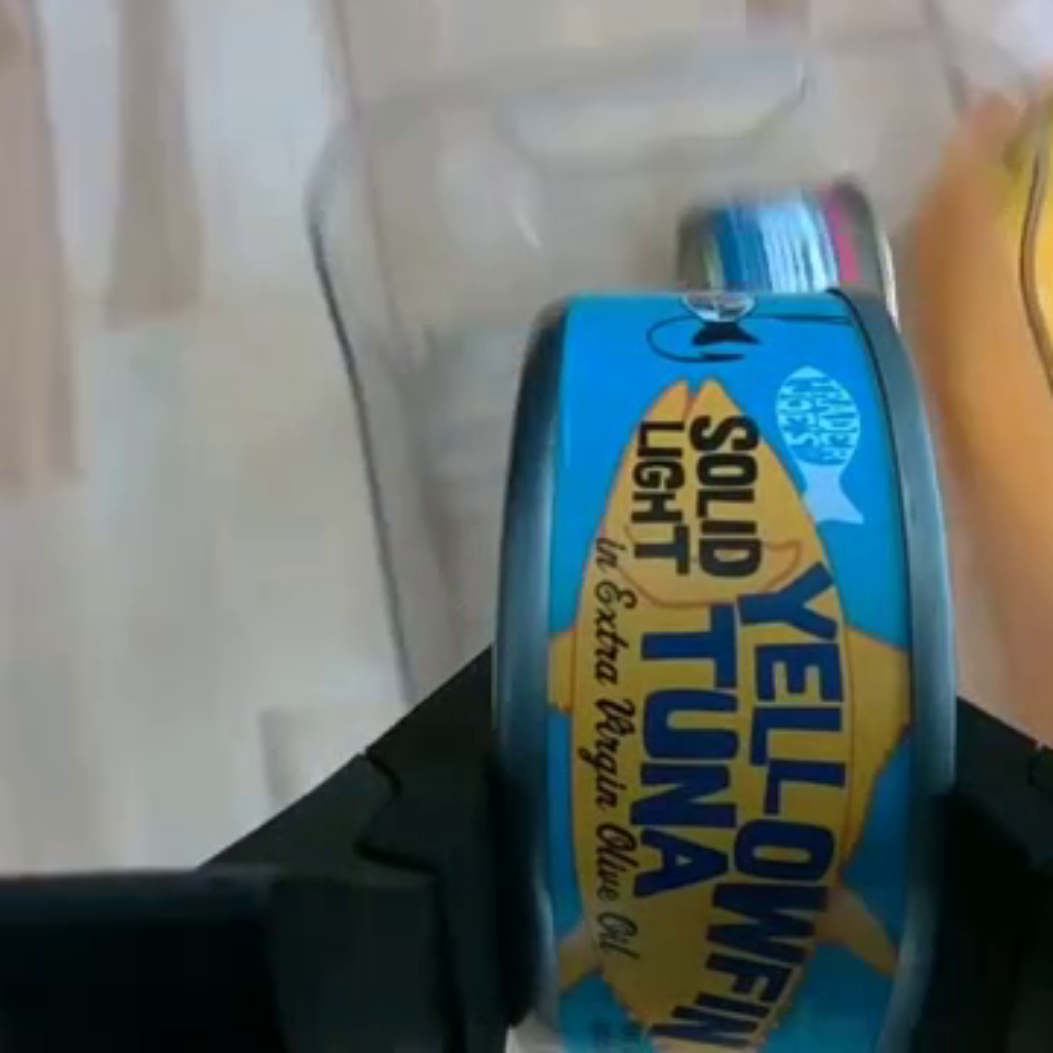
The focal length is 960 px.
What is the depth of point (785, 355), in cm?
8.1
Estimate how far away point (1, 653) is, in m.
0.279
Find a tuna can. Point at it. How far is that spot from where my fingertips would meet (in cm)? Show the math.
Where the fingertips would meet: pixel (692, 685), depth ≈ 10.9 cm
Tuna can: pixel (726, 682), depth ≈ 6.9 cm
Ahead = object depth - fingertip depth = 6.9 - 10.9 = -4.0 cm
Right of the fingertips ≈ -0.1 cm
Down from the fingertips ≈ -0.7 cm
Distance = √(ahead² + right² + down²) = √((-4.0)² + (-0.1)² + (-0.7)²) = 4.1 cm
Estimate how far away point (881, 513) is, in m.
0.072
